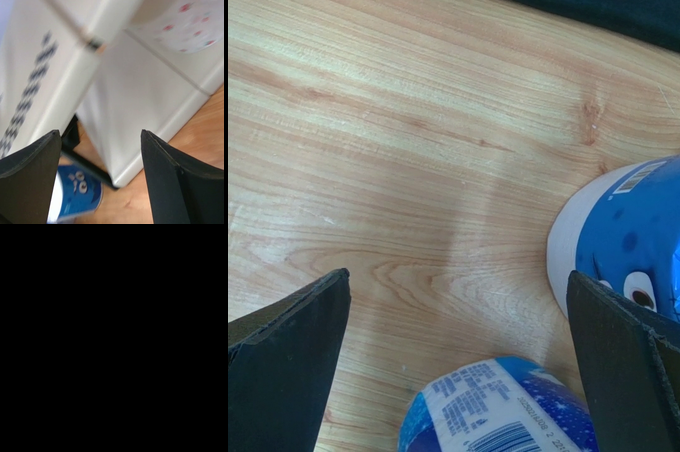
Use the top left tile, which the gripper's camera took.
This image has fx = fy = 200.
distance left right from fingers to the spotted roll at [189, 18] in cm? Return JSON. Use signs: + is right.
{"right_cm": 11.5}
Determine the axial distance between the fingertips and the spotted roll at [189, 18]. In cm, please. Return JSON.
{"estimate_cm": 17.5}
